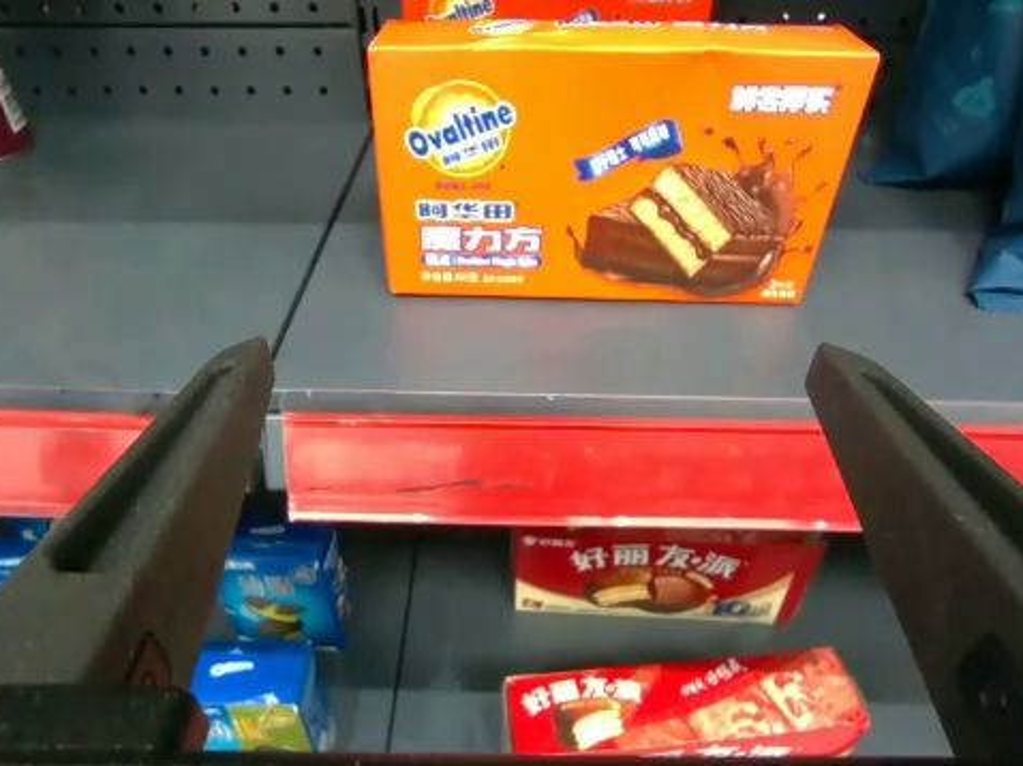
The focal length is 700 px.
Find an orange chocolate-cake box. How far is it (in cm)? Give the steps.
Location: (617, 161)
Edges: (375, 154), (844, 165)
Size in pixels = sqrt((844 - 375)^2 + (165 - 154)^2) = 469 px
Actual size ≈ 18.1 cm
Distance from the camera = focal length * actual size / size in pixels = 700 * 18.1 / 469 = 27.0 cm
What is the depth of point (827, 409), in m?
0.12
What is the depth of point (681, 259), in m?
0.29
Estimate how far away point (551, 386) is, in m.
0.26
